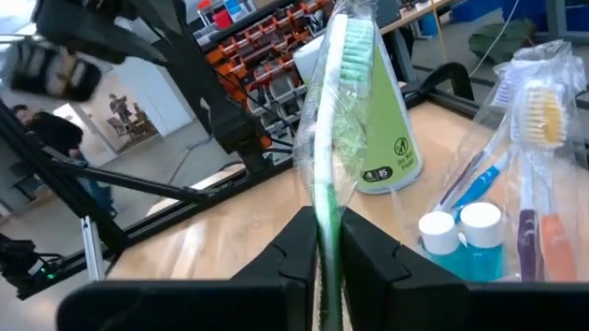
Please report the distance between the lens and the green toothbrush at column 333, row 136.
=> 4.0 in
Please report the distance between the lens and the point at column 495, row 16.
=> 125.3 in
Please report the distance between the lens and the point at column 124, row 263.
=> 24.0 in
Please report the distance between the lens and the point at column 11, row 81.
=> 8.1 in
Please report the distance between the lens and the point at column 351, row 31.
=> 4.7 in
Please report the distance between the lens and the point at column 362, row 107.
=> 4.2 in
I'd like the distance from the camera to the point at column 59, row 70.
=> 8.4 in
